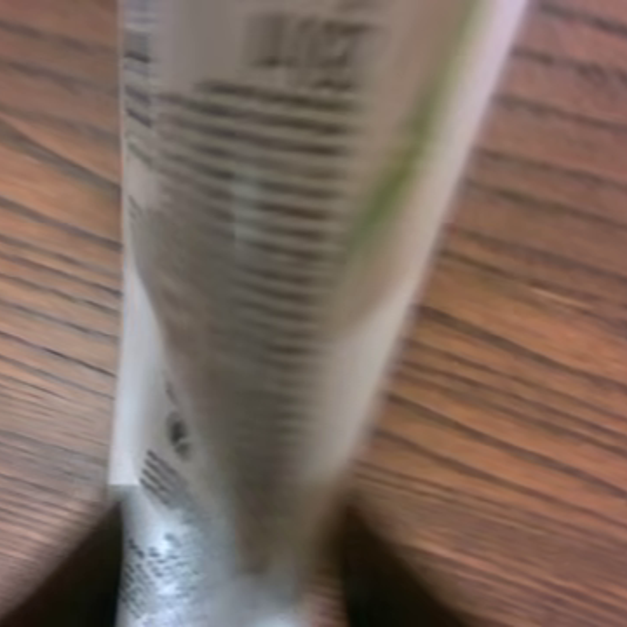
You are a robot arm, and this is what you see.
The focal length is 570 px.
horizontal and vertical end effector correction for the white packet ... 13 millimetres right, 64 millimetres up
